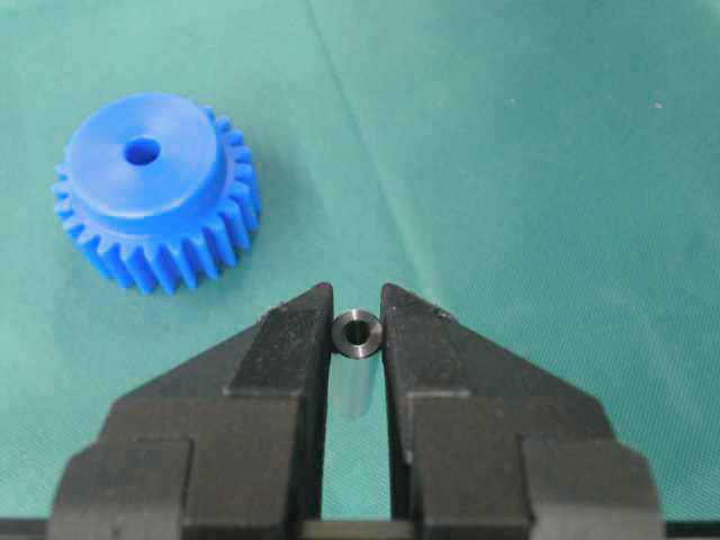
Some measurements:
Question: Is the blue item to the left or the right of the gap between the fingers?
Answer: Left

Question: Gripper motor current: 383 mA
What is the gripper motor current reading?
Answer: 383 mA

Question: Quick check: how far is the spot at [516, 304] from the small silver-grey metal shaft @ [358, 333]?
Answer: 160 mm

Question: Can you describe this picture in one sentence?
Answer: A dark two-fingered gripper has a small hollow silver shaft between its fingers above a green surface, with a blue plastic gear lying off to the left.

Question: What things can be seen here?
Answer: Blue gear, silver shaft, gripper fingers, green surface

